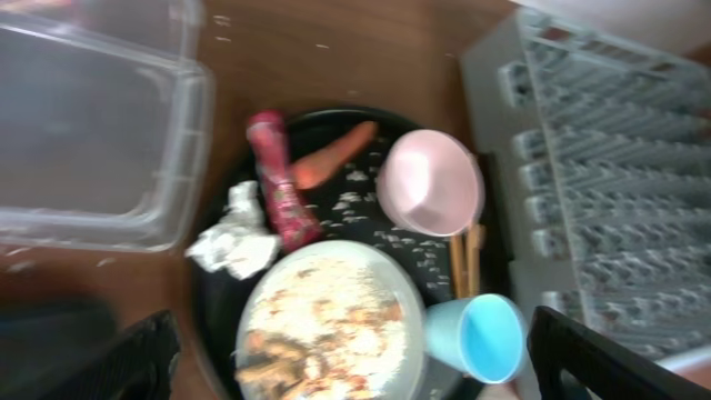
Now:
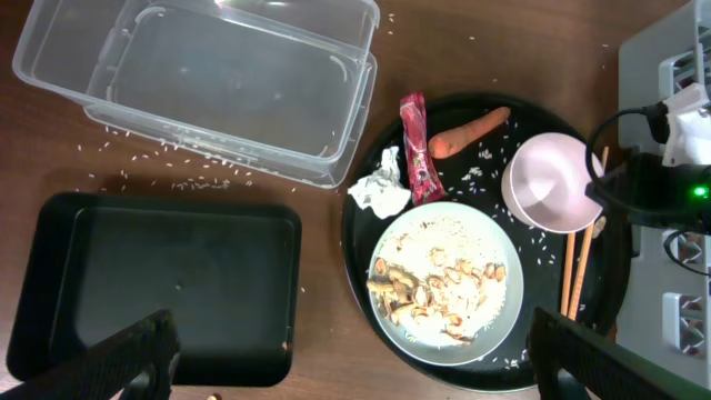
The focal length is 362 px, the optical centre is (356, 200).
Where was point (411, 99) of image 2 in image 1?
[260, 119]
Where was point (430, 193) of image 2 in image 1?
[300, 233]
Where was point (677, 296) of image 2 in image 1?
[553, 293]
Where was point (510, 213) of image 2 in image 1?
[392, 235]
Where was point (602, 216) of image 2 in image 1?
[479, 220]
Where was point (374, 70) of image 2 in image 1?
[209, 85]
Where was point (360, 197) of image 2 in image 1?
[206, 257]
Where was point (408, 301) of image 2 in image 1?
[296, 380]
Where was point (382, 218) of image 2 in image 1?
[244, 278]
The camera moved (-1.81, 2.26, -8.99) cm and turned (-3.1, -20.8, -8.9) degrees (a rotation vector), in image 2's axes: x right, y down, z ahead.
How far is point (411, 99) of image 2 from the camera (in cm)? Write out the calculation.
Match in image 1: (260, 119)
Lens distortion: small
With the camera's turn undone = (260, 119) rotated by (3.1, 20.8, 8.9) degrees = (408, 96)
Disparity in x = 408 − 411 = -3 px, too small to triangulate
Depth by eye ≈ 43.3 cm
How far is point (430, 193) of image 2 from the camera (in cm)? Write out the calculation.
Match in image 1: (300, 233)
Lens distortion: small
With the camera's turn undone = (300, 233) rotated by (3.1, 20.8, 8.9) degrees = (429, 215)
Disparity in y = 215 − 193 = 22 px
Pixels from centre = 215 − 200 = 15 px
Depth = (focal length × move down − pixels from centre × move ahead) ÷ disparity = (362 × 2.26 − 15 × (-8.99)) ÷ 22 = (818.12 − (-134.85)) ÷ 22 = 952.97 ÷ 22 = 43.3 cm
